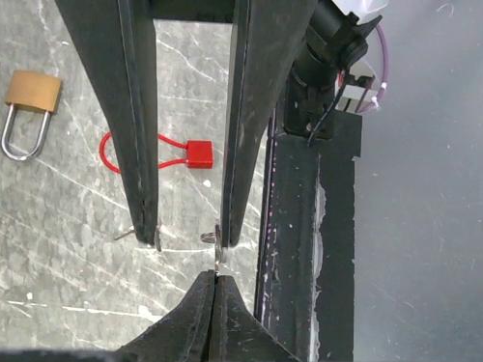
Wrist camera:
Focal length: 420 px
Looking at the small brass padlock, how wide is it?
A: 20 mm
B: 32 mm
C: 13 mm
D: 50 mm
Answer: D
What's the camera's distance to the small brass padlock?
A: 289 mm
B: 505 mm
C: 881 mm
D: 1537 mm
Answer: B
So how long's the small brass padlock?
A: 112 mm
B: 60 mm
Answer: A
